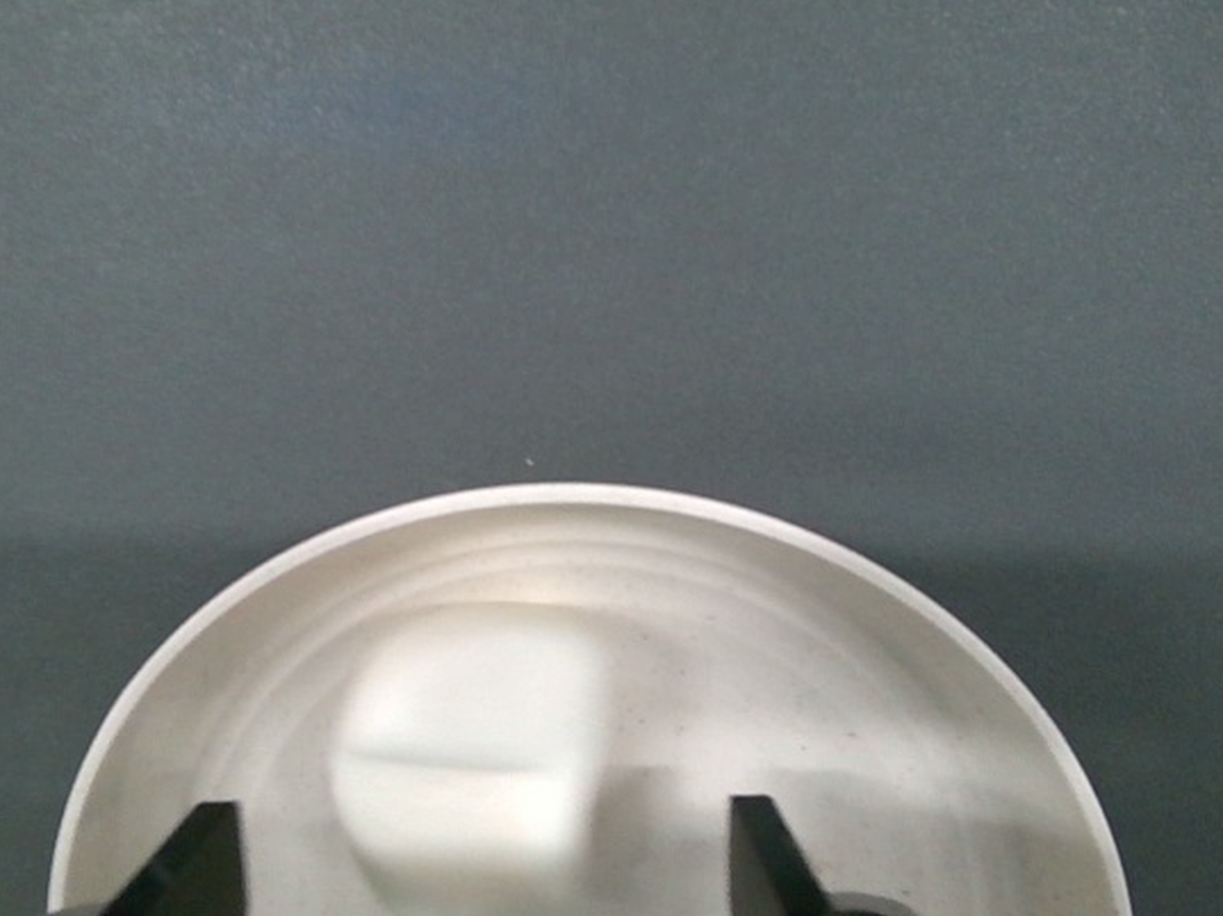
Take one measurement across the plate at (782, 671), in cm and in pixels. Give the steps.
Real size ≈ 17.4 cm
Opposite edges: (80, 773), (1082, 773)
Size in pixels = 1082 − 80 = 1002 px
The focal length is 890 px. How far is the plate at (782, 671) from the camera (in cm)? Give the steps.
Distance = focal length × real size ÷ size in pixels = 890 × 17.4 ÷ 1002 = 15.5 cm
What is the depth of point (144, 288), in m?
0.161
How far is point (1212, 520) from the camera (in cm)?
15.7
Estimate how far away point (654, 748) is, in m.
0.167
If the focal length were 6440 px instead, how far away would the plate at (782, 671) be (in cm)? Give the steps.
Distance = focal length × real size ÷ size in pixels = 6440 × 17.4 ÷ 1002 = 111.8 cm
